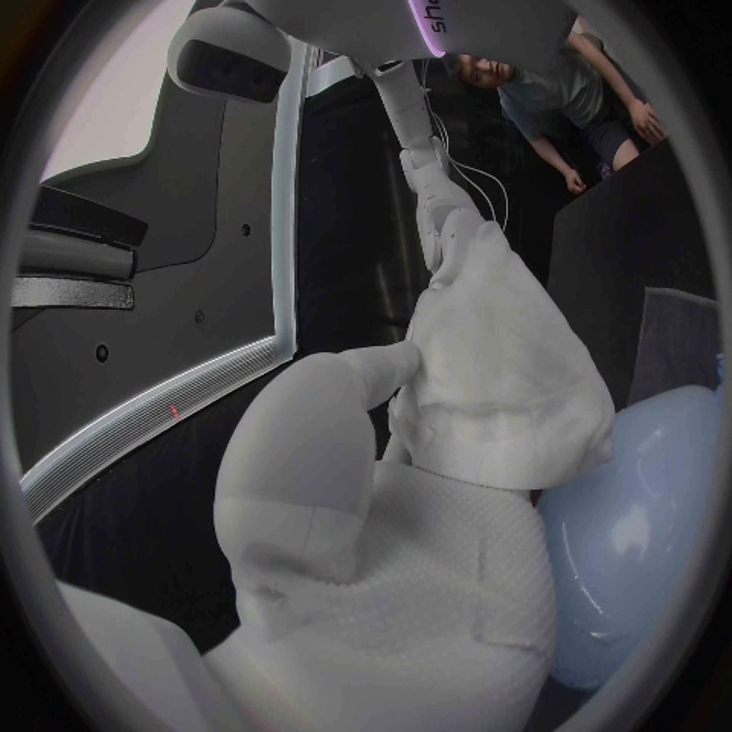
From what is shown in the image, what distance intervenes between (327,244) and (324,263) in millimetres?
109

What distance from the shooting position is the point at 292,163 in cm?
122.0

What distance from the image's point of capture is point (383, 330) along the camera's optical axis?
1354 mm

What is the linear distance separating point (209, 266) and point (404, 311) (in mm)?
1234

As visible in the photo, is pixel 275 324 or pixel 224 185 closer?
pixel 224 185

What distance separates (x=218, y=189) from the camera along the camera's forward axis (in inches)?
34.67

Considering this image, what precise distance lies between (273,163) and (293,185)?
208 millimetres

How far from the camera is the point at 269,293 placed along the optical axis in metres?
1.39

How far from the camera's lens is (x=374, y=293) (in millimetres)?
1312

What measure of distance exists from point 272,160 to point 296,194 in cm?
28.7

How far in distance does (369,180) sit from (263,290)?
3.108 feet

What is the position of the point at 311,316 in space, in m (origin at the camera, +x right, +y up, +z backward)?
(-0.445, 0.319, -1.588)

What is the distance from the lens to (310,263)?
4.793 ft

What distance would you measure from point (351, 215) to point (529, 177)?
106.5 cm

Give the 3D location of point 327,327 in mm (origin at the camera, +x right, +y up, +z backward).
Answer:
(-313, 242, -1553)

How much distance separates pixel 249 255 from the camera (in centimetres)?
118.4

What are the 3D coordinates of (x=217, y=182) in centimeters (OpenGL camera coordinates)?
(-90.3, 88.5, -85.7)

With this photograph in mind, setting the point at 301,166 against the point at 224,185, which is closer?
the point at 224,185

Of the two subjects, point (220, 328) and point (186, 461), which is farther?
point (220, 328)

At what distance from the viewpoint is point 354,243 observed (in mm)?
1272

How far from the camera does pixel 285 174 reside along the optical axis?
3.989ft
